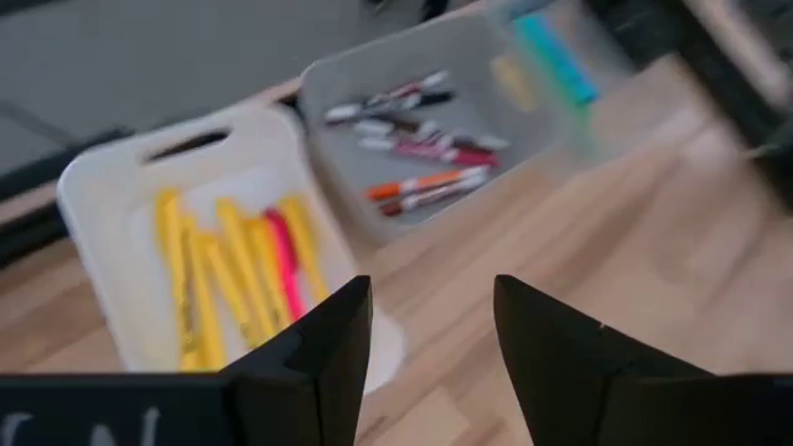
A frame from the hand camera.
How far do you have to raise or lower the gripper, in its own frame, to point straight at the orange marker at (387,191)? 35 mm down
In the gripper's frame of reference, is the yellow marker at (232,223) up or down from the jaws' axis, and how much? 45 mm down
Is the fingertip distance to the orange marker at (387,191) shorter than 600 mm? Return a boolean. True
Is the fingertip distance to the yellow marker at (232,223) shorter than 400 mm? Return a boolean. True
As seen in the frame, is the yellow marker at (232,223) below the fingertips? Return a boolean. False
